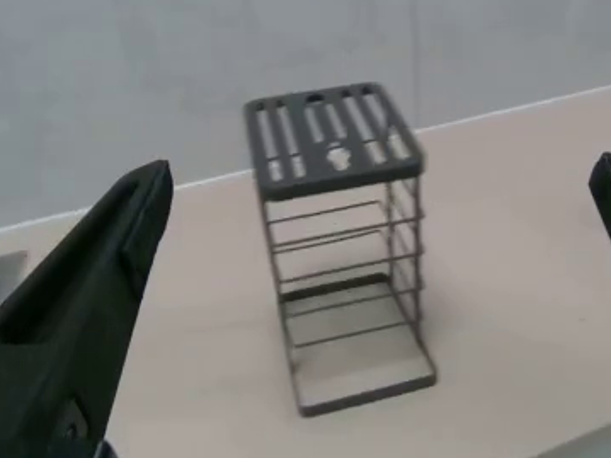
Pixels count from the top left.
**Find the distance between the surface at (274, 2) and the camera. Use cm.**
75.0 centimetres.

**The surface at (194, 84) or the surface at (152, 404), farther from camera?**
The surface at (194, 84).

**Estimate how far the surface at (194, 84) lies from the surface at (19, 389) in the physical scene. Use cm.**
74.4 centimetres.

